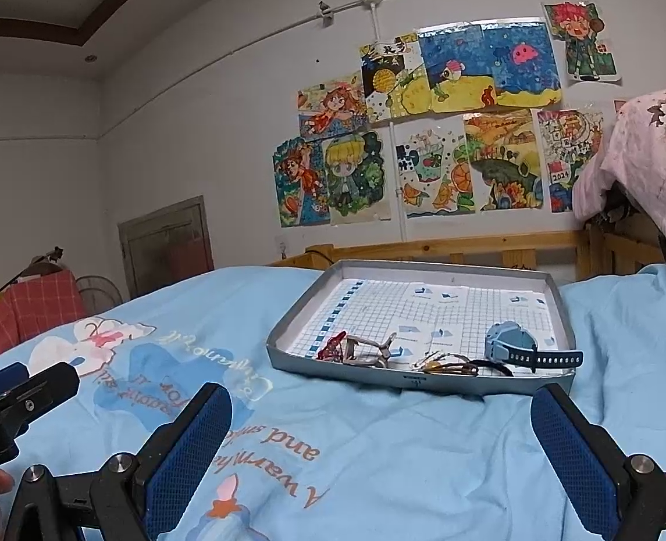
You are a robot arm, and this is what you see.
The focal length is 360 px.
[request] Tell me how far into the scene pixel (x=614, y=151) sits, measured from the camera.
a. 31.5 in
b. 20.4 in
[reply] b
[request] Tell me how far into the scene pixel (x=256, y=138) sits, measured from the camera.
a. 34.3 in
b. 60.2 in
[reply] b
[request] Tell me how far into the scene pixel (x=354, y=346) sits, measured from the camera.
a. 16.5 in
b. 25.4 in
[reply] a
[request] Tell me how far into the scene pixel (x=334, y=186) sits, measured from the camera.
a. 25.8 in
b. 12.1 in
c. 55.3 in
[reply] c
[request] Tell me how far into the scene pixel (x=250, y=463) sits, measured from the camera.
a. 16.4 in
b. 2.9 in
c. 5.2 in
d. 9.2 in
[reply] d
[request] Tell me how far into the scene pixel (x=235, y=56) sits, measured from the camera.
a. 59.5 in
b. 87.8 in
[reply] a
